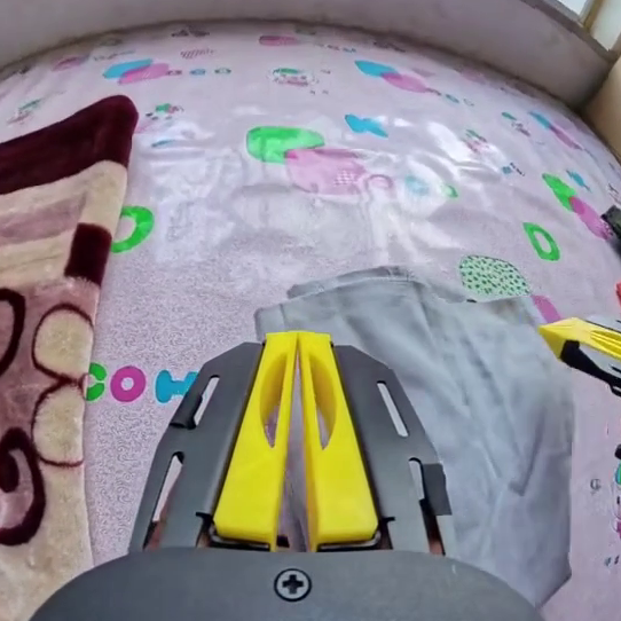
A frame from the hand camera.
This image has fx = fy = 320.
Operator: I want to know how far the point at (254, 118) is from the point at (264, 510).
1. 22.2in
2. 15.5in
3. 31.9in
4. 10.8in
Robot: 1.
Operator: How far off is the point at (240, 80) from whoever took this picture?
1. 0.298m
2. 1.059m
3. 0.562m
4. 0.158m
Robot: 3.
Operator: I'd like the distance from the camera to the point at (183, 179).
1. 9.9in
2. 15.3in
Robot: 2.
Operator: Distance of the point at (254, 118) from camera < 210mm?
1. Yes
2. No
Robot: 2.
